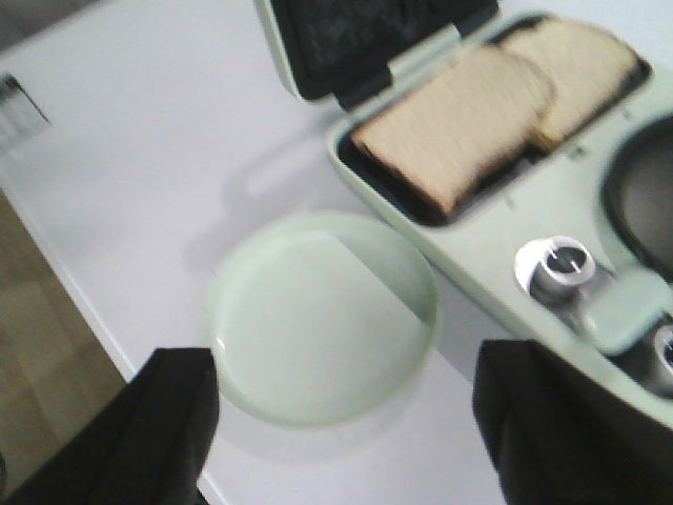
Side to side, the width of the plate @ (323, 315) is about 0.176 metres.
